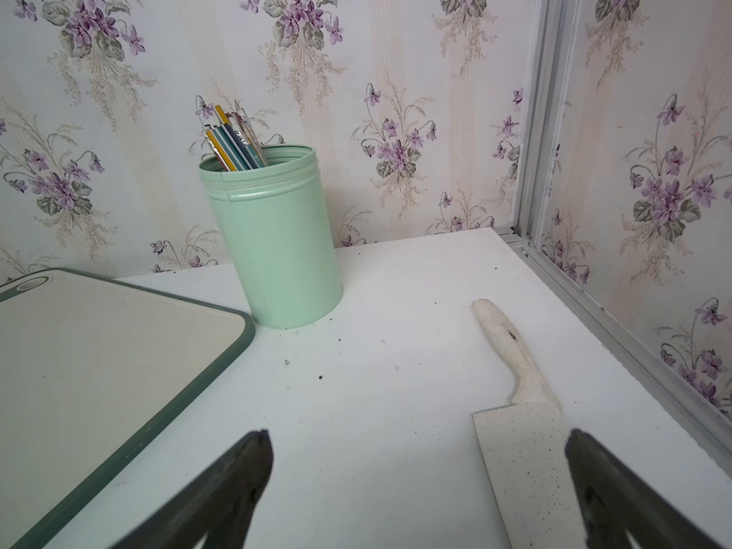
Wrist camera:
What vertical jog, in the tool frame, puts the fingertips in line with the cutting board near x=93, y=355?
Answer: Down by 11.5cm
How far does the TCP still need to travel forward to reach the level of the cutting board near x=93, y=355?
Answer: 17.2cm
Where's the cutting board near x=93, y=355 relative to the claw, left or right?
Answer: Left
